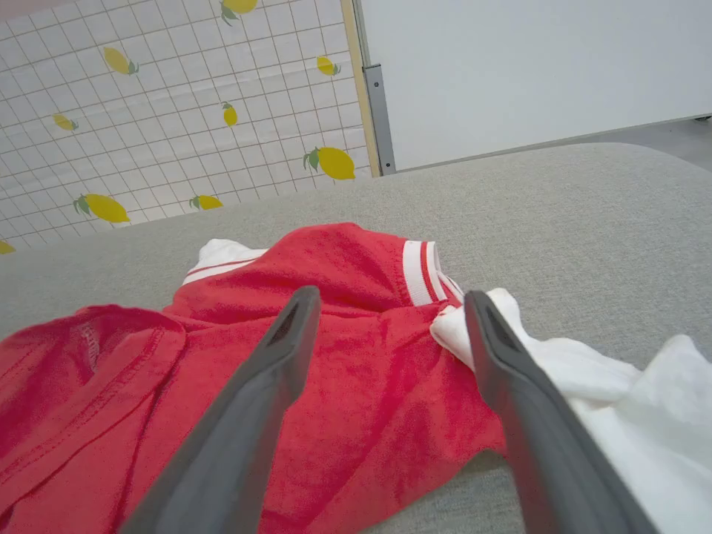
the point at [257, 240] further from lens than the point at [331, 484] -> yes
the point at [342, 265] further from lens than the point at [362, 167] -> no
the point at [121, 455] further from lens than the point at [120, 26] -> no
camera to the point at [659, 291] distance pls -> The camera depth at the point at [659, 291] is 20.5 cm.
